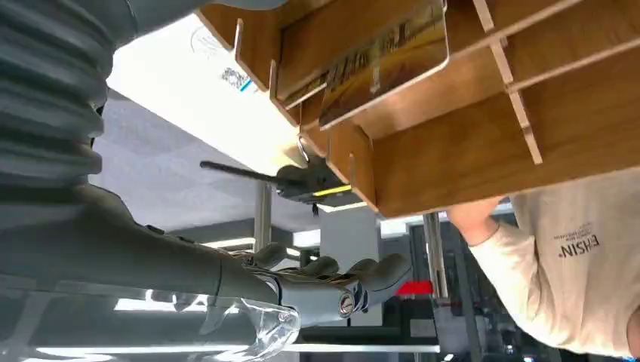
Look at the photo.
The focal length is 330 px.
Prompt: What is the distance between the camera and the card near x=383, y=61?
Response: 0.119 meters

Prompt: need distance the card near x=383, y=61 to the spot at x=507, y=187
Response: 0.103 meters

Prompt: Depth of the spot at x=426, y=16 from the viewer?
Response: 0.115 meters

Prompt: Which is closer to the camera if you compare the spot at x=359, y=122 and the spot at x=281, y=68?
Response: the spot at x=281, y=68

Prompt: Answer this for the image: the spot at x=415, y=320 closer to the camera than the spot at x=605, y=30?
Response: no

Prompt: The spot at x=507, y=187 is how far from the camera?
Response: 0.171 meters

